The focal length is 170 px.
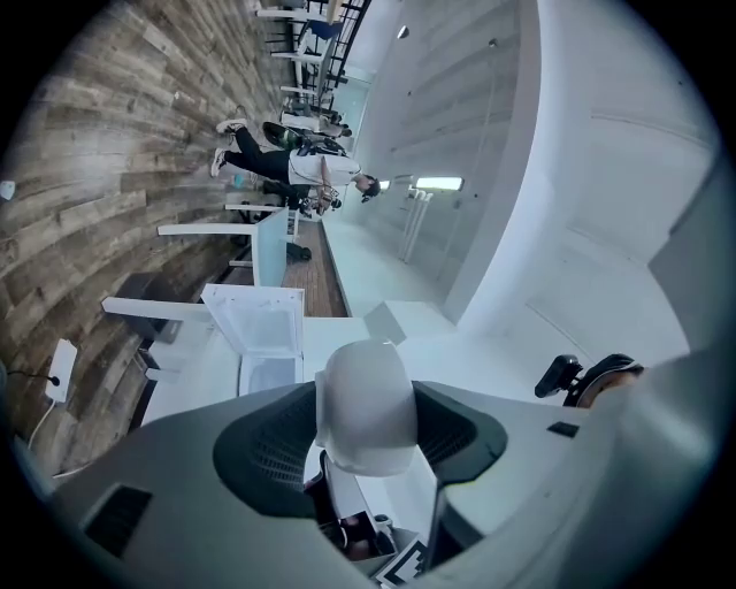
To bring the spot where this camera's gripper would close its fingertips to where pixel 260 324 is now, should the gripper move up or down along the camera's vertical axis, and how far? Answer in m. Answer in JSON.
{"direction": "down", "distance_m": 0.030}

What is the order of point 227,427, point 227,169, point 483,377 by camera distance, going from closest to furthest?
point 227,427 < point 483,377 < point 227,169

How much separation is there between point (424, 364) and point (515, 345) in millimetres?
1227

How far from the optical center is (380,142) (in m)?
4.066

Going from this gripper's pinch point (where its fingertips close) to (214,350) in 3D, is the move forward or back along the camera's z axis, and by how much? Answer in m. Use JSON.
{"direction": "forward", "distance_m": 0.256}

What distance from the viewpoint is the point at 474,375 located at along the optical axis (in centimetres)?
103.7

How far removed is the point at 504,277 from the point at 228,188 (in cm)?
283.1

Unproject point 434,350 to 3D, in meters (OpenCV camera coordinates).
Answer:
(0.471, 0.392, 1.141)

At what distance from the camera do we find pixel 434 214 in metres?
2.710

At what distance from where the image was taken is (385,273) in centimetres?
234.5

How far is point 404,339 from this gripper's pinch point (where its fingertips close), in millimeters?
923

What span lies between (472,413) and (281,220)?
5.510ft

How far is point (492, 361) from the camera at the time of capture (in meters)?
1.188

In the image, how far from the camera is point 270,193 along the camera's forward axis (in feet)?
9.482

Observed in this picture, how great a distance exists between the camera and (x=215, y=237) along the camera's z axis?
143.0 cm

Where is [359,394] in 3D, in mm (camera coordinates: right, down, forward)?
(-4, 57, 91)

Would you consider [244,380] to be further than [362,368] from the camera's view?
Yes

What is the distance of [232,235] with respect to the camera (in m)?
1.867

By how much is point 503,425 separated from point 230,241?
262.9 centimetres

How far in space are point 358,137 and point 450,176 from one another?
358.6 centimetres

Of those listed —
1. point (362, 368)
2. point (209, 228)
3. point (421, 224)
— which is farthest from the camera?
point (421, 224)

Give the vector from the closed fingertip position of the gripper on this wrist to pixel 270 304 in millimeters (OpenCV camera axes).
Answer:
(-229, -31, 259)

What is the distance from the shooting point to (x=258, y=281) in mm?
1002

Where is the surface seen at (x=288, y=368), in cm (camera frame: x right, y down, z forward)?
(-36.1, 34.0, 71.9)

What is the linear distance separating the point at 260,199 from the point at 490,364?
13.295 ft

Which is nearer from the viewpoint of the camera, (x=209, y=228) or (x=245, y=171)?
(x=209, y=228)

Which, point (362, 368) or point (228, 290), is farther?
point (228, 290)
